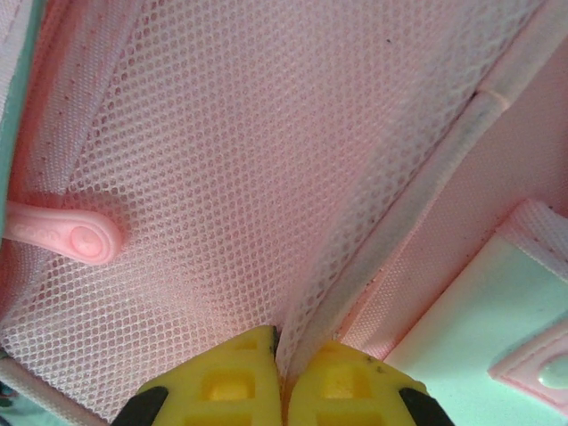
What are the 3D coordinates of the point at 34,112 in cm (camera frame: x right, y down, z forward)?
(-6.6, -2.7, 9.2)

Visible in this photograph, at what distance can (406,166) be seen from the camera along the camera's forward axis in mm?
65

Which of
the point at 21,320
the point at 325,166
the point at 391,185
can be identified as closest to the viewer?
the point at 391,185

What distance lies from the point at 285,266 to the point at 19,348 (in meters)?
0.092

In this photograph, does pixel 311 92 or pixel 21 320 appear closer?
pixel 311 92

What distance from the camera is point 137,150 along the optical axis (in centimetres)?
9.0

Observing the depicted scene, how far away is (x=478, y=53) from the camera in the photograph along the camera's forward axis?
0.060 metres

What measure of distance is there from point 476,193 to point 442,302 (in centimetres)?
3.1

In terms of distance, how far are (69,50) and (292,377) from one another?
0.308ft

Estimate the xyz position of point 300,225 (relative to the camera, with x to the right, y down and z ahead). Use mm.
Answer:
(4, 3, 92)

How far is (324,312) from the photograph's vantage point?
0.071m

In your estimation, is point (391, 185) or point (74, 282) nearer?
point (391, 185)

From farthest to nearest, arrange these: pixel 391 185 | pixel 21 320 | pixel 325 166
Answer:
pixel 21 320, pixel 325 166, pixel 391 185

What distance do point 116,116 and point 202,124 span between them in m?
0.023

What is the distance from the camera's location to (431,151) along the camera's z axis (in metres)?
0.065

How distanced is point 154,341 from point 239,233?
0.142 ft

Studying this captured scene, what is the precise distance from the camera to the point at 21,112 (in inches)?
3.56

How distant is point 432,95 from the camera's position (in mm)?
63

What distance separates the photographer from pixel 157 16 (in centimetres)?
8.1

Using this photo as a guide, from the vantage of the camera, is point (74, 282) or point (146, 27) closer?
point (146, 27)

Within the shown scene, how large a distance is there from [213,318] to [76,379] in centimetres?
5.2

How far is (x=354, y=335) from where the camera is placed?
10.3cm

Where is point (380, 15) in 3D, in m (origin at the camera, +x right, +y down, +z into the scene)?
(0.021, -0.044, 0.077)
